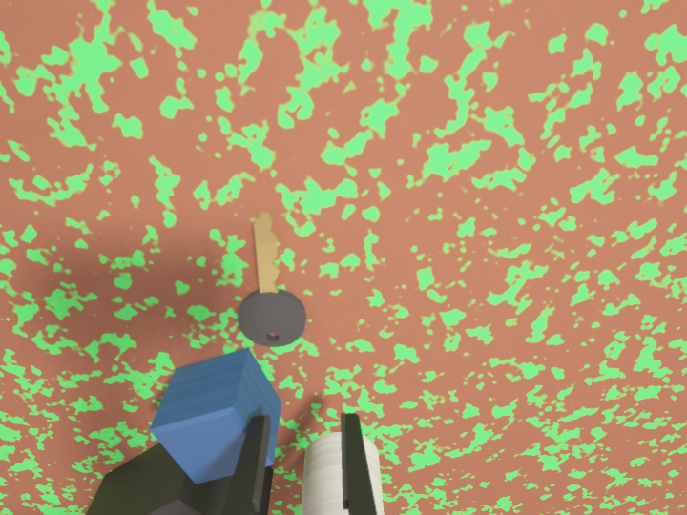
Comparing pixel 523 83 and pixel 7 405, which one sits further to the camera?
pixel 7 405

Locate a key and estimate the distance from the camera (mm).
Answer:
(269, 298), 140 mm

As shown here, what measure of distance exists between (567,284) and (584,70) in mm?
65

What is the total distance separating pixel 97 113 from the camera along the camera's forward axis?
0.376 ft

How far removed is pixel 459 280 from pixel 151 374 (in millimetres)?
113

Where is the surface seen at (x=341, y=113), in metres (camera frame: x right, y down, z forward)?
(-0.001, -0.037, 0.115)

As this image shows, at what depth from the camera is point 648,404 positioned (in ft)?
0.56

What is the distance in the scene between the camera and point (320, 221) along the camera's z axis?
0.13 metres

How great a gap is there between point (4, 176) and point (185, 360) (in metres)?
0.08

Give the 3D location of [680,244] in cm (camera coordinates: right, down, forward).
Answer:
(10.3, -0.4, 13.6)

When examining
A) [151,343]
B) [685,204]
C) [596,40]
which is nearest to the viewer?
[596,40]

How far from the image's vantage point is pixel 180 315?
0.482ft

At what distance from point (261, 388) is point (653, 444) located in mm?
160

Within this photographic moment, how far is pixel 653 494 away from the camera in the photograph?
19.9 centimetres

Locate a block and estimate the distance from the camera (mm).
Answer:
(215, 414), 131 mm

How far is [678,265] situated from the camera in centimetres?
14.0

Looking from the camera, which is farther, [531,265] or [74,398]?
[74,398]

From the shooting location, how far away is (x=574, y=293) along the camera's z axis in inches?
5.69

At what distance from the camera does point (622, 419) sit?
0.17 m

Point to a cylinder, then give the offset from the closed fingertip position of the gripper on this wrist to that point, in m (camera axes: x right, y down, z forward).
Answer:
[328, 476], offset (0.006, 0.029, 0.024)
